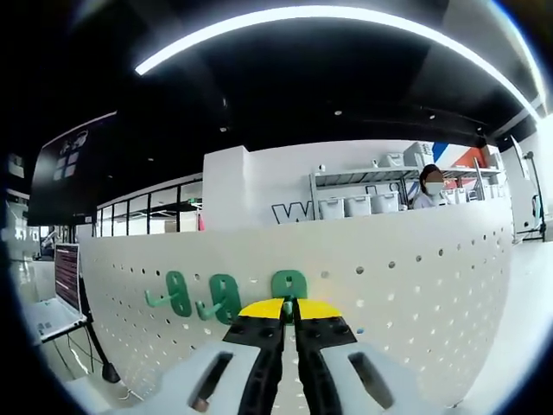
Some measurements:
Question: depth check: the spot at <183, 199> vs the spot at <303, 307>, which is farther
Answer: the spot at <183, 199>

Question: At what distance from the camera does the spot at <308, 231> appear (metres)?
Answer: 0.13 m

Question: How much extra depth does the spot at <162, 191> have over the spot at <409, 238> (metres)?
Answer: 3.53 m

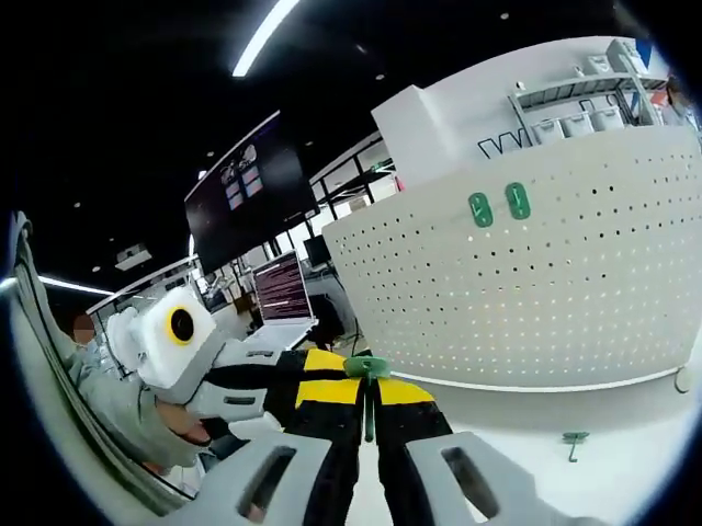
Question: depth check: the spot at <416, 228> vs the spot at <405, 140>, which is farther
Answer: the spot at <405, 140>

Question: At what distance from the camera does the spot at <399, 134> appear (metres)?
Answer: 2.50 m

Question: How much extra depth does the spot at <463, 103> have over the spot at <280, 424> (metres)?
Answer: 1.91 m

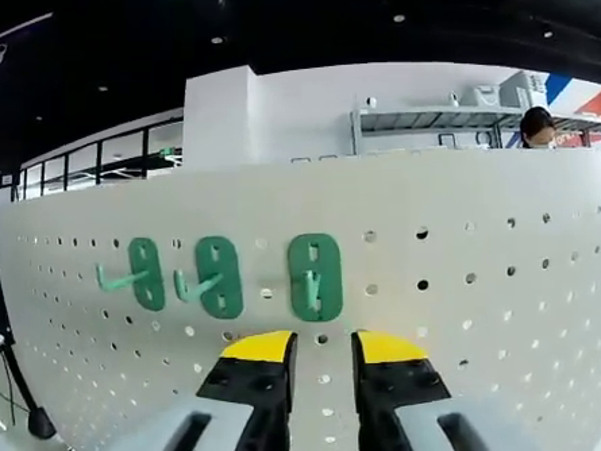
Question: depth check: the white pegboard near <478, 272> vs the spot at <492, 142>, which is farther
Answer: the spot at <492, 142>

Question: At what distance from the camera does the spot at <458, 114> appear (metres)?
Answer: 1.99 m

